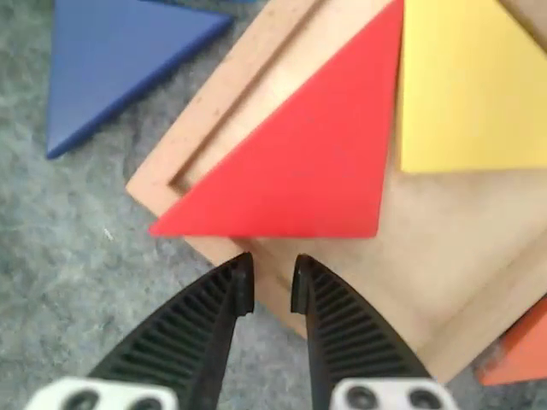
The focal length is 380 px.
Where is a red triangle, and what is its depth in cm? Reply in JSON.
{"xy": [304, 177], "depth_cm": 11.2}
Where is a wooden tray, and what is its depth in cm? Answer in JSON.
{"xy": [453, 268], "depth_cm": 12.7}
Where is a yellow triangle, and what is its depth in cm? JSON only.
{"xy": [473, 98], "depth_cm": 11.2}
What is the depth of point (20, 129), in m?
0.117
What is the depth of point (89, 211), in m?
0.123
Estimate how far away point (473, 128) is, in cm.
11.4
